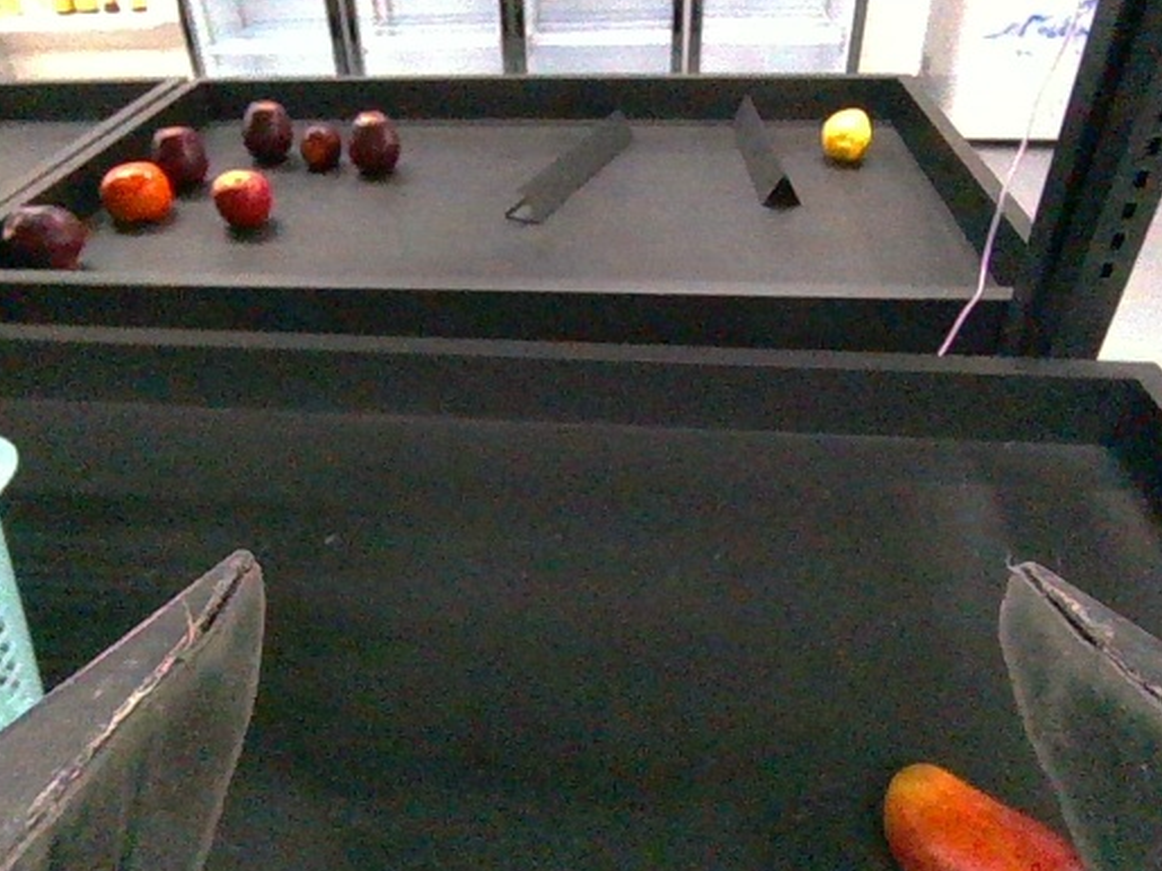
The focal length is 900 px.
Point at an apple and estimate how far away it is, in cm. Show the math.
Location: (244, 192)
Opposite edges: (242, 170), (242, 229)
Span in the image = 229 − 170 = 59 px
Actual span ≈ 7.7 cm
Distance from the camera = focal length × actual span / span in the image = 900 × 7.7 / 59 = 117.5 cm
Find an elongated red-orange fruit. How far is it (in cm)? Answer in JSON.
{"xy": [955, 869], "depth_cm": 42.9}
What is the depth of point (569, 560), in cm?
65.9
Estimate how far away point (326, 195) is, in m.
1.251
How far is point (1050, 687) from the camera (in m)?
0.091
